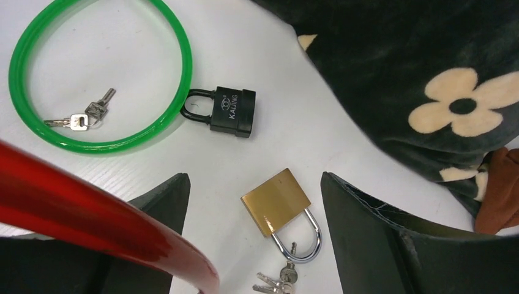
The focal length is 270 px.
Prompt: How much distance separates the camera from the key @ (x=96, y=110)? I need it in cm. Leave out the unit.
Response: 28.4

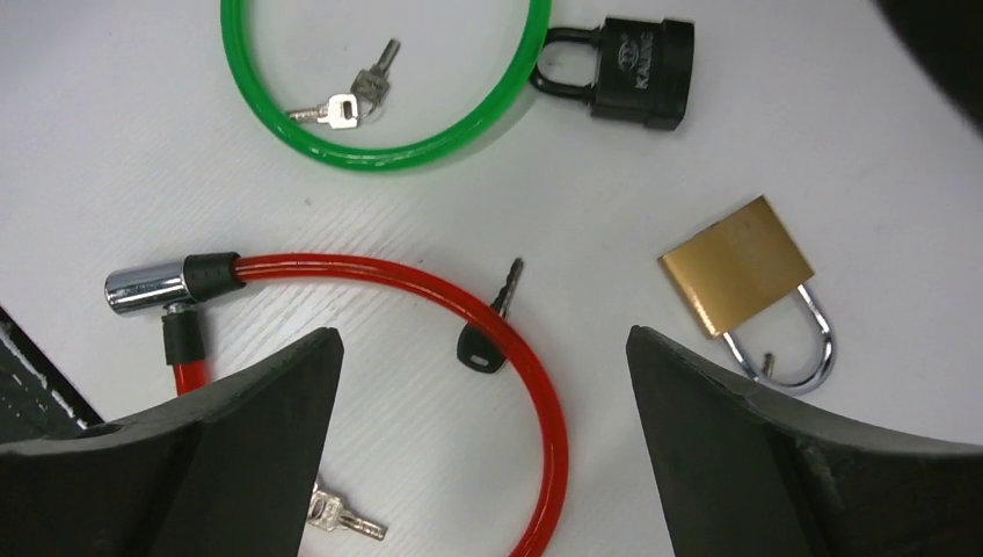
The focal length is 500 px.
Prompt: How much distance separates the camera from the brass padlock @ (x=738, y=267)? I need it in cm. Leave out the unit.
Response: 25.8

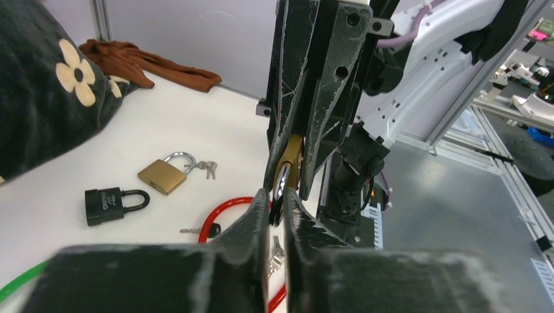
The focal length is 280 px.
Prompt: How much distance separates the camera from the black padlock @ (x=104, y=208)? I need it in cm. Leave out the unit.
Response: 41.6

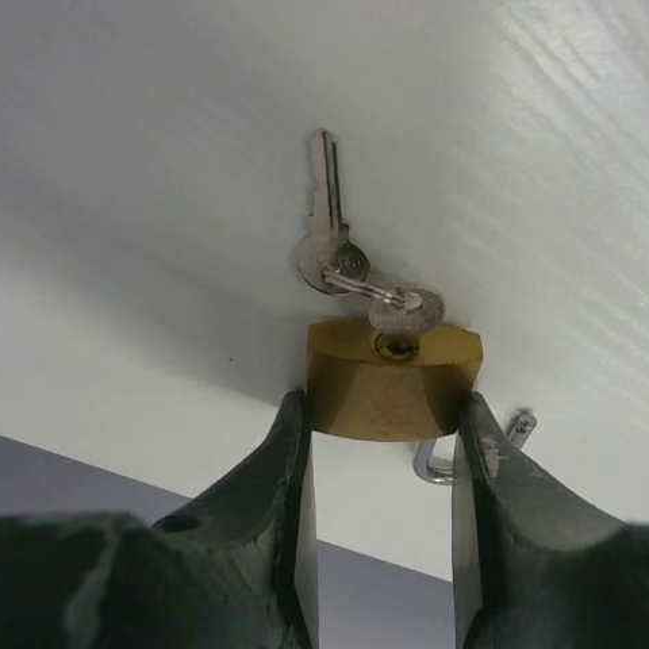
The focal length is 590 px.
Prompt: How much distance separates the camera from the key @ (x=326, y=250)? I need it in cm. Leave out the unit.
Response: 11.5

